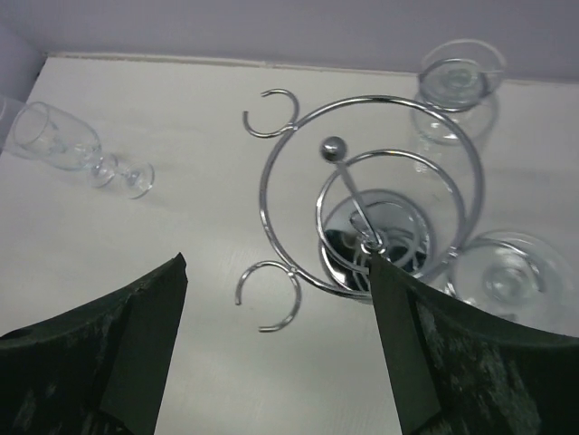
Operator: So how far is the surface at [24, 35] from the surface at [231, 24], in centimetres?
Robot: 58.9 centimetres
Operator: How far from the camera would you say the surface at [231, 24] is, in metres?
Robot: 0.546 metres
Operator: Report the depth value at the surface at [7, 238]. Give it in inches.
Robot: 27.3 inches
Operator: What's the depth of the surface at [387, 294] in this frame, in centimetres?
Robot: 12.3 centimetres
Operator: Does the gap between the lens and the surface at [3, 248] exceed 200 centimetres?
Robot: no
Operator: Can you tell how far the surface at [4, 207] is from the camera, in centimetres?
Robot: 72.3 centimetres
